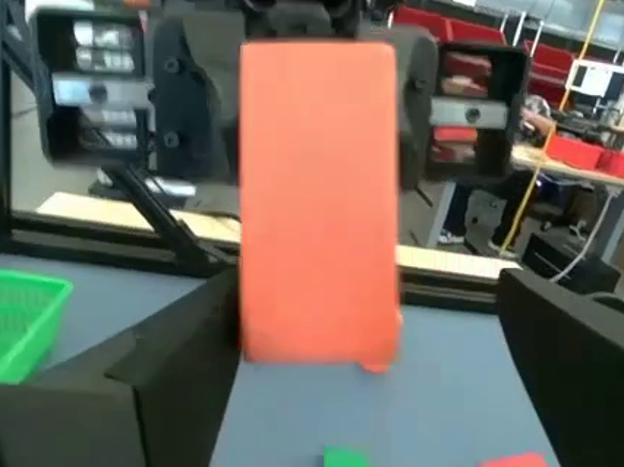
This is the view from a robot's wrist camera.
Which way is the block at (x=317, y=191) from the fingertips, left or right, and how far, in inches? 0.5in left
